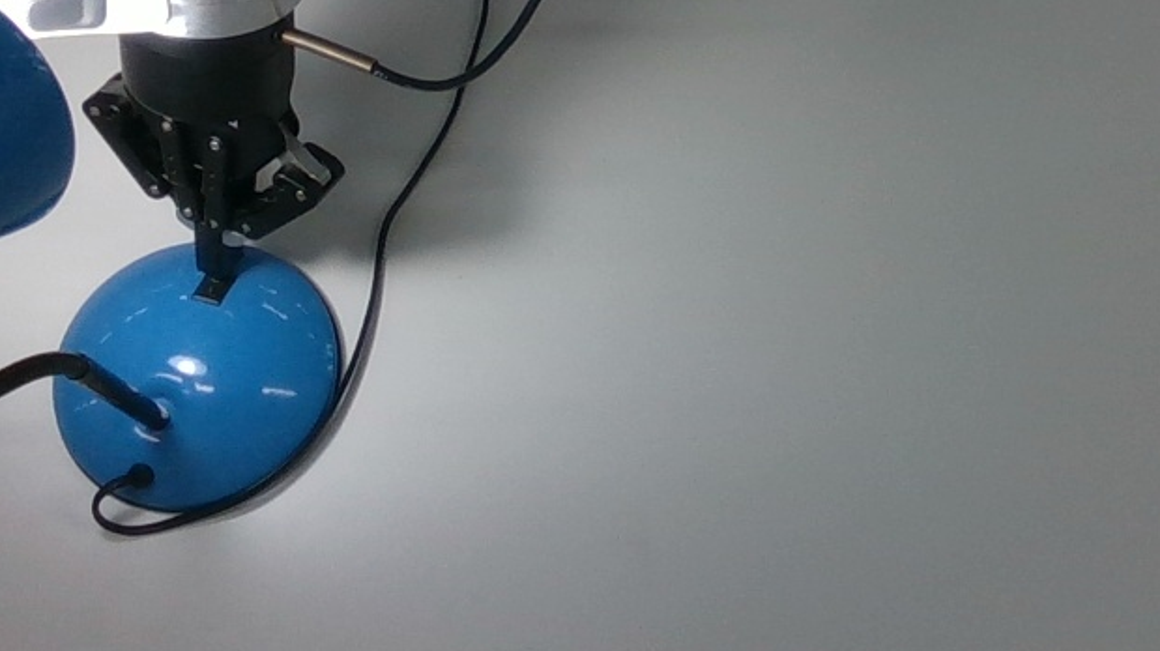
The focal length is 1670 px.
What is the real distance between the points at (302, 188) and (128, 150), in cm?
9.7
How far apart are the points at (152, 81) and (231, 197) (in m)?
0.090
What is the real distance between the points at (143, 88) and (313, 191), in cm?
8.9
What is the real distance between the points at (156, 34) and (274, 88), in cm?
5.7
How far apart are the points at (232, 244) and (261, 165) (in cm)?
7.0
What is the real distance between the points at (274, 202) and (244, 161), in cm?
2.4
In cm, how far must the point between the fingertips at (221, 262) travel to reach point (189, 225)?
3.0
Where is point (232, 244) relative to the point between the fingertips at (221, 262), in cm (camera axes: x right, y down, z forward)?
1.3, -1.1, -2.5
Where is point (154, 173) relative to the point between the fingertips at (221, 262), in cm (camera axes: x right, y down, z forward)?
-1.9, -4.6, -4.4
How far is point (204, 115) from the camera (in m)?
0.726
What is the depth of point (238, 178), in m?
0.780
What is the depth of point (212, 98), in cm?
72.0
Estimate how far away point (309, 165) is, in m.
0.772
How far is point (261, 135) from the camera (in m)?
0.756
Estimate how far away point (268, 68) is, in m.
0.730
